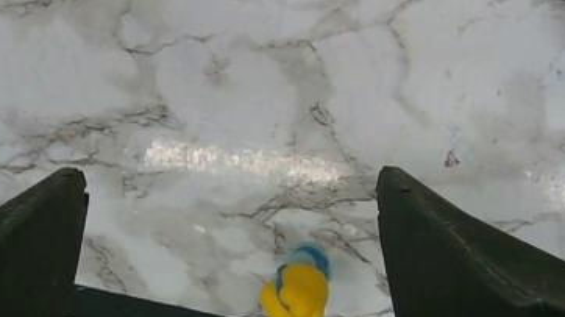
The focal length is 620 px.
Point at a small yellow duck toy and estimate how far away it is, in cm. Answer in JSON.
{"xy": [297, 297], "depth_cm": 28.3}
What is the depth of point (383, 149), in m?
0.31
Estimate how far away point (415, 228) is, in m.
0.11
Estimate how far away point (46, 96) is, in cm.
36.5
